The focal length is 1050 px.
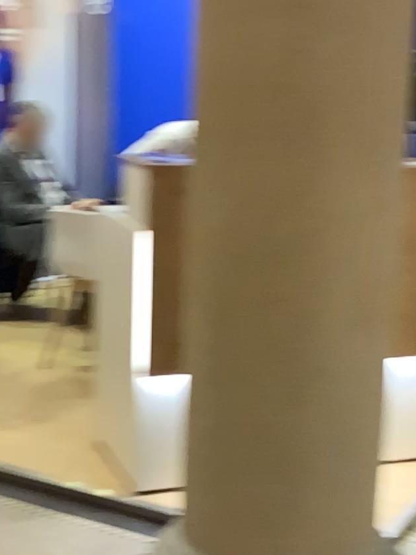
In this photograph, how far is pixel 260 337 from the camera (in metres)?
2.47

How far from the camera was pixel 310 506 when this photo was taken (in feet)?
8.30

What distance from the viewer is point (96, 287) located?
477 centimetres

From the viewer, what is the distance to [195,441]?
2.61 m

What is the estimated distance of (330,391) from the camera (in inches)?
97.8

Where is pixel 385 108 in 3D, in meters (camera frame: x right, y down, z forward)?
(0.40, -0.39, 2.40)

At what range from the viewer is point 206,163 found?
2.50 metres

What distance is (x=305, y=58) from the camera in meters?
2.32

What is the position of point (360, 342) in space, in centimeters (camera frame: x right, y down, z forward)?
(36, 15, 250)

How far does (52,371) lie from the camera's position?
488 cm

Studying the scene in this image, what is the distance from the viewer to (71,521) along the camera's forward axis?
11.4 ft
